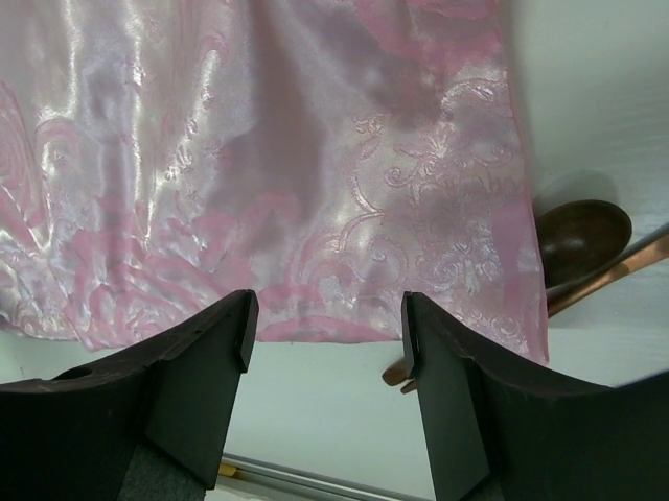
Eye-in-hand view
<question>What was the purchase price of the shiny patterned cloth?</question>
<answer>The price of the cloth cannot be determined from the photo.</answer>
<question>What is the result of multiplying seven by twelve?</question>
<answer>Seven multiplied by twelve equals eighty-four.</answer>
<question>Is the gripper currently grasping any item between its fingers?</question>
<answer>No, the gripper's fingers are apart and there does not appear to be anything grasped between them.</answer>
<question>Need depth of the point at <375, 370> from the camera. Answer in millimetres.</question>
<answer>About 257 millimetres.</answer>
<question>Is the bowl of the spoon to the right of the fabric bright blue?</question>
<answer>No, the bowl of that spoon is dark brown.</answer>
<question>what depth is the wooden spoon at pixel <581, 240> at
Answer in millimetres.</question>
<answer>About 160 millimetres.</answer>
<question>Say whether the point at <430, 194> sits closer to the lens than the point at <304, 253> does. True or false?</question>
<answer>True.</answer>
